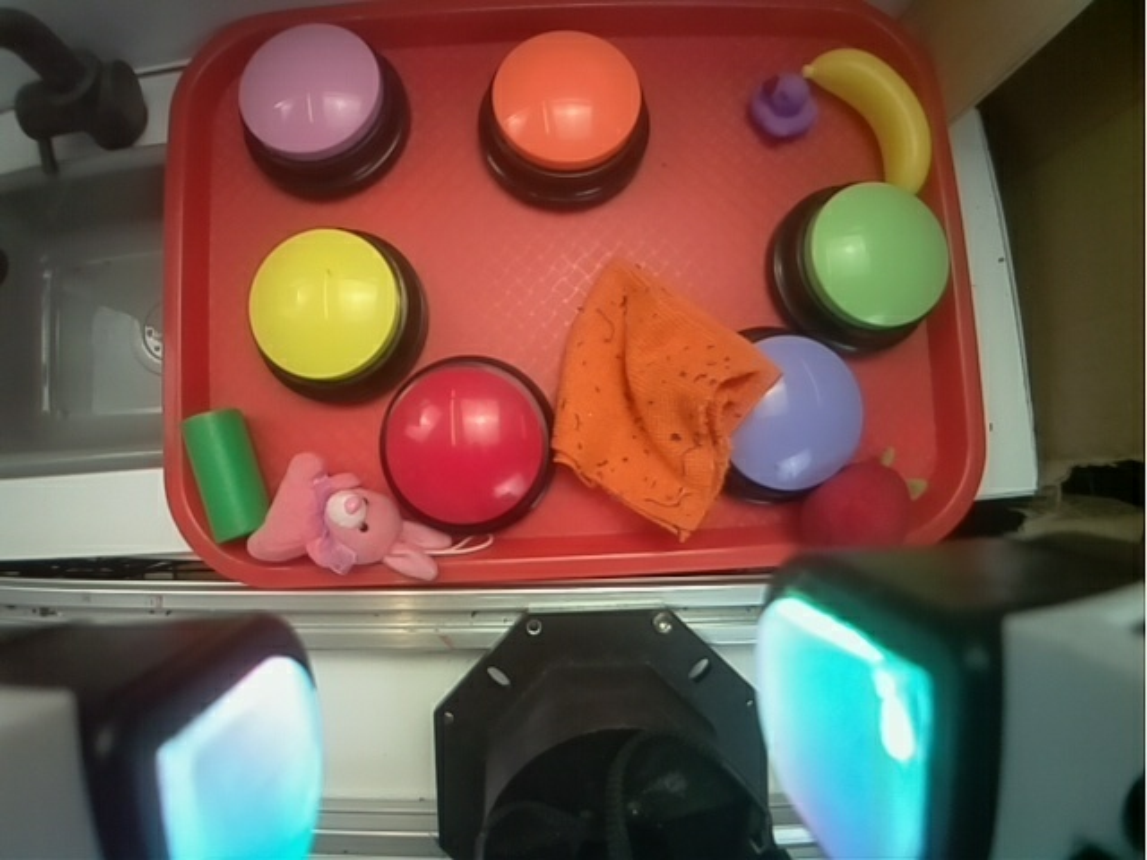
Could the gripper sweep through the whole right half of the photo and hit the banana?
Answer: Yes.
In a vertically flipped version of this photo, is the banana on the left or right?
Answer: Right.
